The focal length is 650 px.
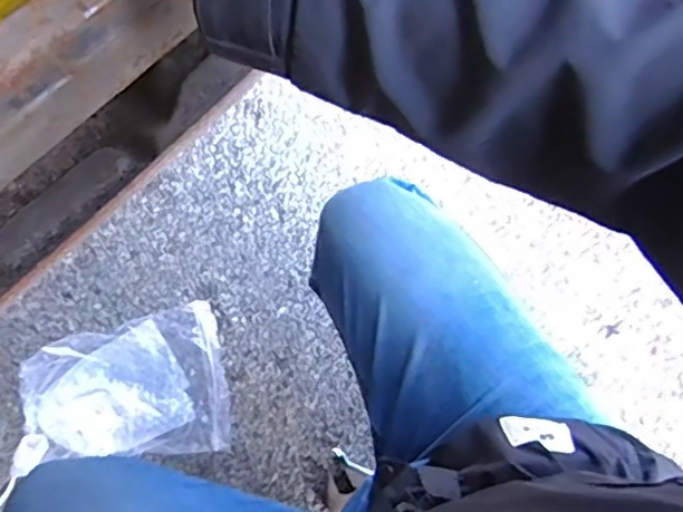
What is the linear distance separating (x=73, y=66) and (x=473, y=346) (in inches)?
16.27

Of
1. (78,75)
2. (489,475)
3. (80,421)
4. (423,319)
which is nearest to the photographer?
(78,75)

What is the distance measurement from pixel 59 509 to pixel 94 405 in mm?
262

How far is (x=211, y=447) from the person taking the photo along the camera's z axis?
0.828 metres

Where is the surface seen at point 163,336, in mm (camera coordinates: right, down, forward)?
(-236, 107, 853)

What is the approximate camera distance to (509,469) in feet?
1.543

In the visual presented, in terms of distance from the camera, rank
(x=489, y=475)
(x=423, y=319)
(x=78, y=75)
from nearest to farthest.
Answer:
(x=78, y=75) < (x=489, y=475) < (x=423, y=319)

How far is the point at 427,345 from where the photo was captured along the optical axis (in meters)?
0.598

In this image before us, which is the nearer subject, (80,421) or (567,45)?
(567,45)

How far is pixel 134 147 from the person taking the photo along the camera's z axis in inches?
17.94

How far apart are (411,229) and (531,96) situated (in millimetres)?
411

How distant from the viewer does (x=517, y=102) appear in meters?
0.237

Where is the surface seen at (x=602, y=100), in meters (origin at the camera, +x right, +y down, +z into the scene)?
(0.087, -0.052, 0.222)

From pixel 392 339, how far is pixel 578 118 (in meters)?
0.407

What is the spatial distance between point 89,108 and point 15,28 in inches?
2.38

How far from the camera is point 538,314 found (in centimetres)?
94.8

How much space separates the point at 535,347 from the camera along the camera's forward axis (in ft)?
1.946

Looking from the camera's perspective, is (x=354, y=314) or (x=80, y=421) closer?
(x=354, y=314)

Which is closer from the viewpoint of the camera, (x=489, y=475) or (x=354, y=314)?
(x=489, y=475)

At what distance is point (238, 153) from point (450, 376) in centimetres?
50.2

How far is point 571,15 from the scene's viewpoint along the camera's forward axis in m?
0.213

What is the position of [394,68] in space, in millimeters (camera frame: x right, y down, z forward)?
(20, -70, 245)

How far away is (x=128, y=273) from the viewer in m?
0.880
